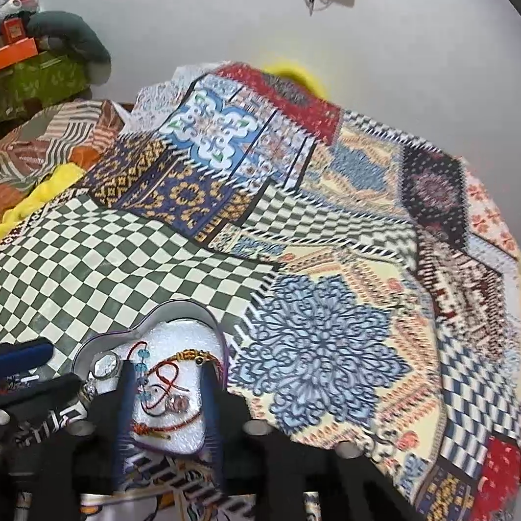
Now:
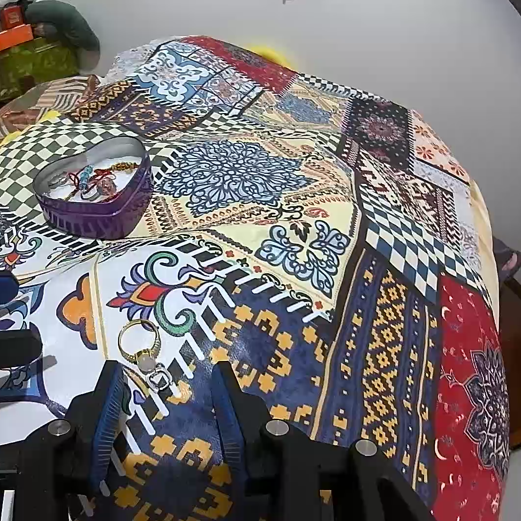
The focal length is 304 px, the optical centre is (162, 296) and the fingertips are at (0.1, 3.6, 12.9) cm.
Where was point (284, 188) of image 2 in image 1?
[377, 380]
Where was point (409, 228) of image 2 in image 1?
[475, 394]
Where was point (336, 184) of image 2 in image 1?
[427, 372]
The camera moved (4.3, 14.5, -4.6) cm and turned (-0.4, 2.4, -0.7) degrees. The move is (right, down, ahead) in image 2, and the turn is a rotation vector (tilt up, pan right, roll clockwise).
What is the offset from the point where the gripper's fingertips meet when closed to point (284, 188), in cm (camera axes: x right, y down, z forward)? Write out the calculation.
Match in image 1: (377, 380)
Lens distortion: too large to triangulate
Depth: about 21.8 cm
Right of the camera: about 9.7 cm
Down from the camera: about -8.6 cm
Offset = (right, down, depth) - fingertips = (9.7, -8.6, 21.8) - (0.1, 3.6, 12.9) = (9.6, -12.2, 8.9) cm
Is that point where the fingertips would close? no
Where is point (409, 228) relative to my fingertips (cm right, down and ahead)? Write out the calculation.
Match in image 1: (475, 394)
Lens distortion: too large to triangulate
Depth: about 19.5 cm
Right of the camera: about 21.6 cm
Down from the camera: about -5.9 cm
Offset = (right, down, depth) - fingertips = (21.6, -5.9, 19.5) - (0.1, 3.6, 12.9) = (21.5, -9.5, 6.6) cm
Is that point where the fingertips would close? no
